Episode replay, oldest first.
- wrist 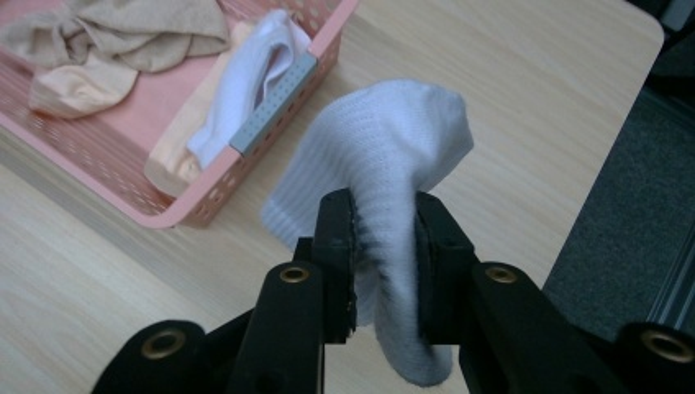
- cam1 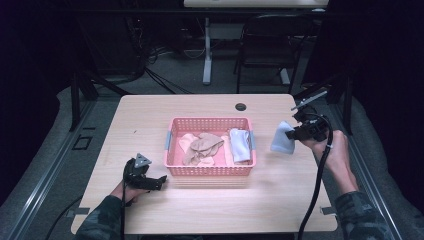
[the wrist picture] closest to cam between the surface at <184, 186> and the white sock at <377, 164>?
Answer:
the white sock at <377, 164>
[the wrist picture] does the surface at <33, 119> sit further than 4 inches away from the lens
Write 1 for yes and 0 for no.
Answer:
1
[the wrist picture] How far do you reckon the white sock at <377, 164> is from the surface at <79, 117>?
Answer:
12.0 inches
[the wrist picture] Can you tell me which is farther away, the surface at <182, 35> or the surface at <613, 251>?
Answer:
the surface at <613, 251>
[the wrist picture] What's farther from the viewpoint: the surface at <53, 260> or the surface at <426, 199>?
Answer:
the surface at <53, 260>
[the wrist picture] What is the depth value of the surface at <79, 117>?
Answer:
11.5 inches
